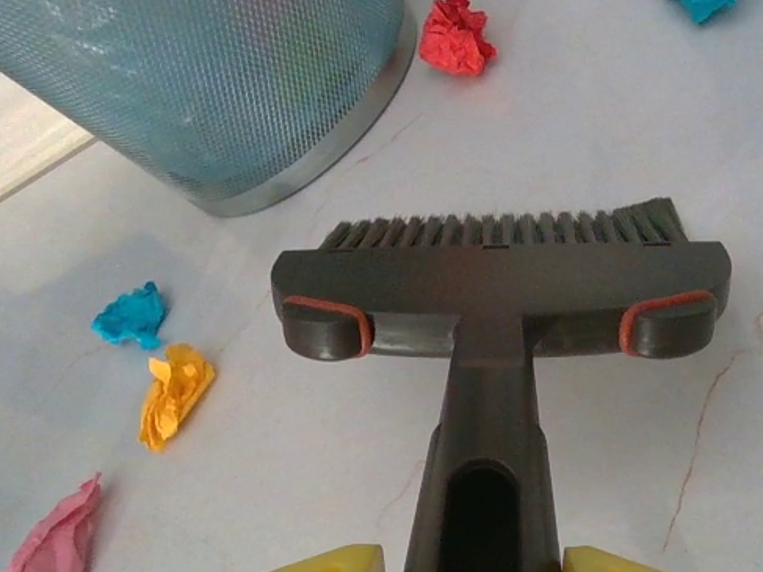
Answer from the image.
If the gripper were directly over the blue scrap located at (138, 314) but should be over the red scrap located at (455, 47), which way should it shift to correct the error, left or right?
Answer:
Right.
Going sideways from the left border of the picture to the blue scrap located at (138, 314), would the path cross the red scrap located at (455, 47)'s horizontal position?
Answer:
No.
